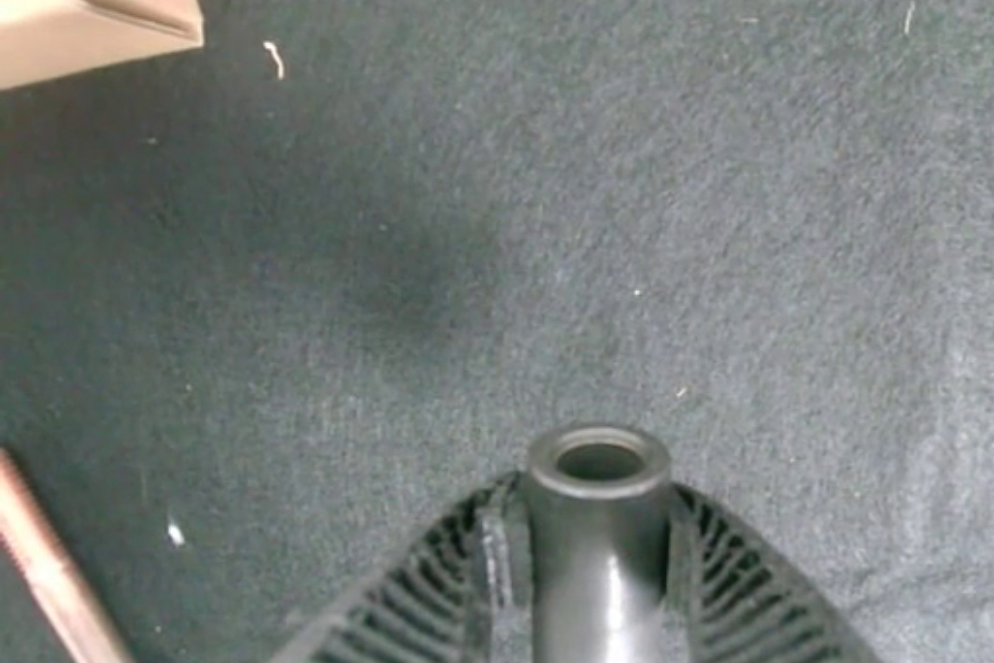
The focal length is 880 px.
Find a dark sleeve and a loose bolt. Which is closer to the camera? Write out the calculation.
Dark sleeve: at (595, 582), depth ≈ 11.8 cm
Loose bolt: at (78, 629), depth ≈ 20.1 cm
Depths: 11.8 < 20.1
Closer to the camera: dark sleeve
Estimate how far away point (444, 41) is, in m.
0.183
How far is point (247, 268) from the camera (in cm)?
19.5
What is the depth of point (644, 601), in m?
0.122
